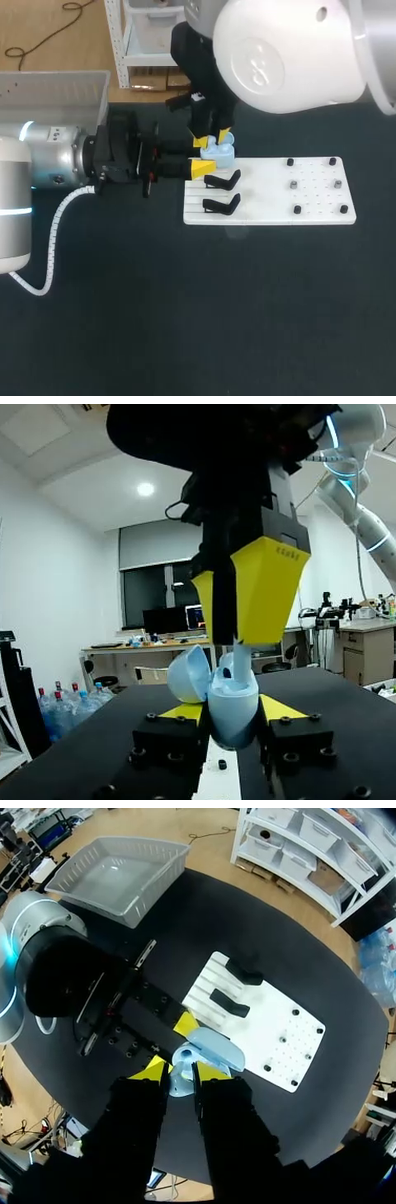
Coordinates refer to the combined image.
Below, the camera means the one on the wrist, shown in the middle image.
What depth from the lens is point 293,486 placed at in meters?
2.26

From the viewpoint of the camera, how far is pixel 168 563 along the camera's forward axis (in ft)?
10.52

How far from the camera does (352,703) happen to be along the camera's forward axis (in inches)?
13.20

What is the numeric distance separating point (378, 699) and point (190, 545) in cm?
306.8

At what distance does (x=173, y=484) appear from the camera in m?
2.23

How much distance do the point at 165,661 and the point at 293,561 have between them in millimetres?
3008

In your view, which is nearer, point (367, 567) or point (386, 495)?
point (386, 495)

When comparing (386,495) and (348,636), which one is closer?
(348,636)

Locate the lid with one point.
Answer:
[188,675]

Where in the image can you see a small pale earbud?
(241, 659)

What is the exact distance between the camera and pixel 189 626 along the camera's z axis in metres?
2.81

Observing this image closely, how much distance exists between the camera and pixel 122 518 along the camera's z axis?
9.483ft

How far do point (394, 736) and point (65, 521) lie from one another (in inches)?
123.67

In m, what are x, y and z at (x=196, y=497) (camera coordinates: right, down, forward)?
(-0.003, -0.066, 0.129)

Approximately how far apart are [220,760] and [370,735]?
0.23m

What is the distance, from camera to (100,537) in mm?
3156

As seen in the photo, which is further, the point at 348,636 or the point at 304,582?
the point at 304,582

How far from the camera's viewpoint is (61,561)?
7.392 feet

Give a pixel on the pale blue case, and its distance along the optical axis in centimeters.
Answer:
(231, 695), 8.6 centimeters

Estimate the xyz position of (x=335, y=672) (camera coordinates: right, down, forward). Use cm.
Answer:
(137.9, 71.5, 184.7)
